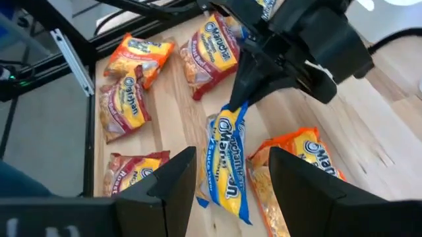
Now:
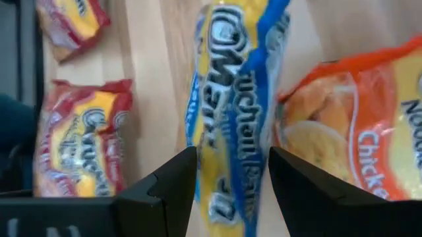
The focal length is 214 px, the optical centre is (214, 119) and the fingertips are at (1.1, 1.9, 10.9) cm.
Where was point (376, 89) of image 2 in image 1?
[289, 150]
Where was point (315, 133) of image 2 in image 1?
[266, 172]
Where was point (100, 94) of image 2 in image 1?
[148, 159]
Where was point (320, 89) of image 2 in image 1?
[266, 151]
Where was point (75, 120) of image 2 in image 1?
[135, 175]
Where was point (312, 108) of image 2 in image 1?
[264, 160]
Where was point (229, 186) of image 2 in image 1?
[234, 181]
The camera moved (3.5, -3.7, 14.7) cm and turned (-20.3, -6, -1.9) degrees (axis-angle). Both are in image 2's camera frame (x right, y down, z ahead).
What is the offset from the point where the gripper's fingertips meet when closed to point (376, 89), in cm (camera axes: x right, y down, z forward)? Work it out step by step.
In image 1: (289, 150)
Lens distortion: small
Without the rotation = (289, 150) rotated by (20.3, 6, 1.9) degrees = (316, 76)
Shift in x = 316 − 376 = -60 px
Pixels from centre = 316 − 214 = 102 px
Depth = (focal length × move right − pixels from centre × move ahead) ÷ shift = (214 × 3.5 − 102 × 14.7) ÷ (-60) = (749 − 1499.4) ÷ (-60) = -750.4 ÷ (-60) = 12.5 cm
Right of the camera = (x − centre x) × depth ÷ focal length = (376 − 214) × 12.5 ÷ 214 = 9.5 cm
Down from the camera = (y − centre y) × depth ÷ focal length = (89 − 119) × 12.5 ÷ 214 = -1.8 cm
Offset = (right, down, depth) − fingertips = (9.5, -1.8, 12.5) − (1.1, 1.9, 10.9) = (8.4, -3.7, 1.6) cm
Between the fingers? no
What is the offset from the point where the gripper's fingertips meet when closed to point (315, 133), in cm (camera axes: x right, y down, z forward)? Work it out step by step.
In image 1: (266, 172)
Lens distortion: small
Without the rotation = (266, 172) rotated by (20.3, 6, 1.9) degrees = (288, 97)
Shift in y = 97 − 133 = -36 px
Pixels from centre = 97 − 119 = -22 px
Depth = (focal length × move down − pixels from centre × move ahead) ÷ shift = (214 × (-3.7) − (-22) × 14.7) ÷ (-36) = (-791.8 − (-323.4)) ÷ (-36) = -468.4 ÷ (-36) = 13.0 cm
Right of the camera = (x − centre x) × depth ÷ focal length = (315 − 214) × 13.0 ÷ 214 = 6.1 cm
Down from the camera = (y − centre y) × depth ÷ focal length = (133 − 119) × 13.0 ÷ 214 = 0.9 cm
Offset = (right, down, depth) − fingertips = (6.1, 0.9, 13.0) − (1.1, 1.9, 10.9) = (5.0, -1.0, 2.1) cm
Between the fingers? no
